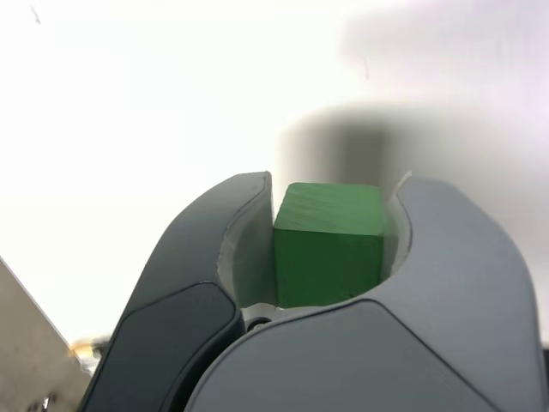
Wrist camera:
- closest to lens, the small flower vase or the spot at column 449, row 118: no small flower vase in view
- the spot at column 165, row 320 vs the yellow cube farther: yellow cube not found
- the spot at column 175, row 286 compared to the green cube, nearer: the spot at column 175, row 286
